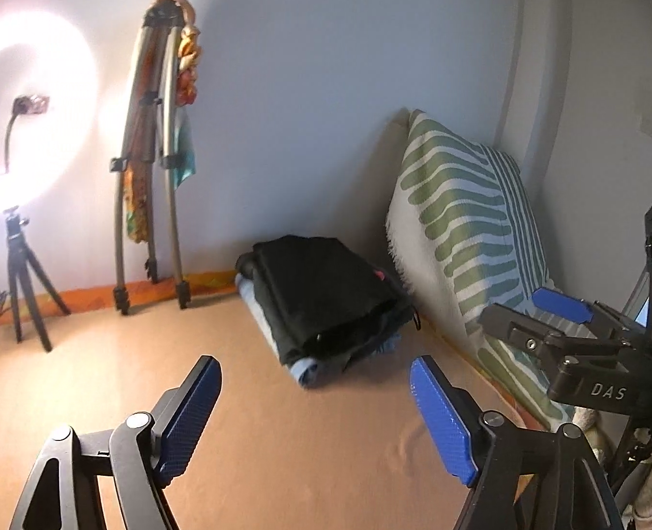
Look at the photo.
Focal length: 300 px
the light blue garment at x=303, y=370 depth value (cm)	36.8
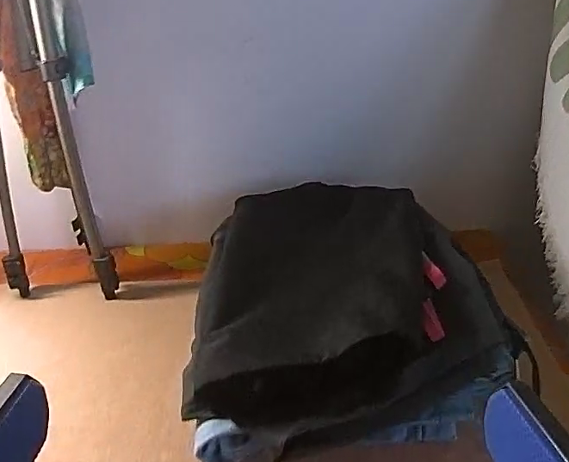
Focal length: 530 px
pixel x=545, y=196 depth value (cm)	49.5
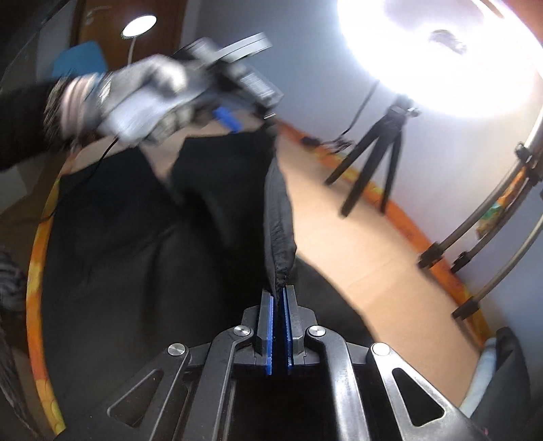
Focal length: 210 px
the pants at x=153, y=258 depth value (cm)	18.1
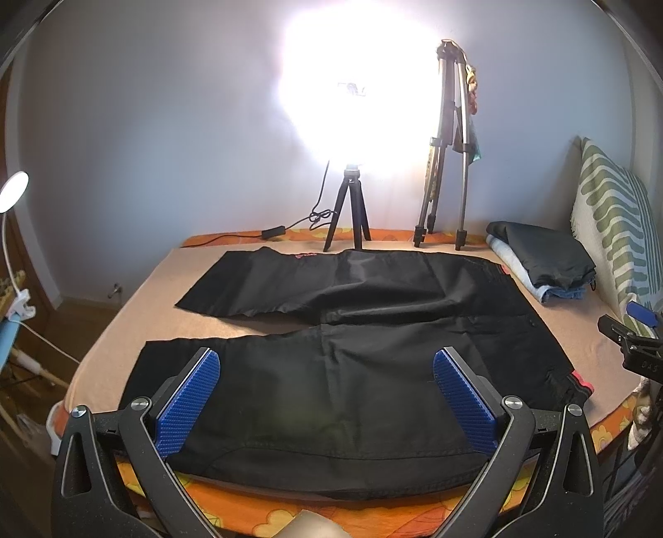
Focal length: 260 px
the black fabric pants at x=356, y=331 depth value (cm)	34.8
